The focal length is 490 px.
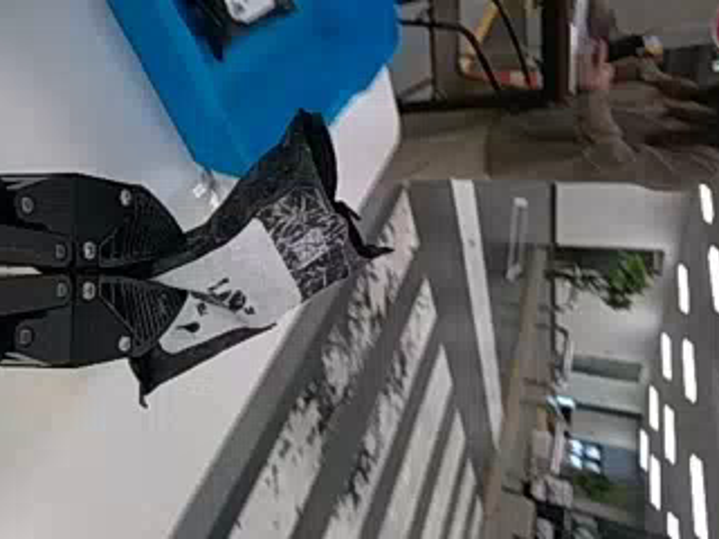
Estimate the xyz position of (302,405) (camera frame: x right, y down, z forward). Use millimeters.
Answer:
(-241, 567, 2027)

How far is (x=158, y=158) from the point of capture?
35.4 cm

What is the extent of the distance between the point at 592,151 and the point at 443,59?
1.03 metres

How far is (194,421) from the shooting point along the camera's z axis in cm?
41.0

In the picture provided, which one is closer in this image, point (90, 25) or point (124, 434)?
point (90, 25)

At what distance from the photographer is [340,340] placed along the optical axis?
7.553 feet

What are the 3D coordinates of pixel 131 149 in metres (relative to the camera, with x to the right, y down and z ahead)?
(-0.159, -0.084, 0.332)

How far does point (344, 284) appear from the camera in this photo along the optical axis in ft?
7.58

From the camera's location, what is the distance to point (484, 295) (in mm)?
5224

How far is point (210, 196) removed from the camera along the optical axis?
40.6 cm

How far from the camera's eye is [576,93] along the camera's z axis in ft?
3.87

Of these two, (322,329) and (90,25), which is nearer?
(90,25)

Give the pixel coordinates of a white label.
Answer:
(241, 288)

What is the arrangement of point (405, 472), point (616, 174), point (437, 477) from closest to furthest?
point (616, 174)
point (405, 472)
point (437, 477)

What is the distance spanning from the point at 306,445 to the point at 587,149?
1.56 m

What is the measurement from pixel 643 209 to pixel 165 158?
9.09 metres

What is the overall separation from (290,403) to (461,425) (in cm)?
311.3

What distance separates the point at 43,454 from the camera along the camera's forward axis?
11.53 inches
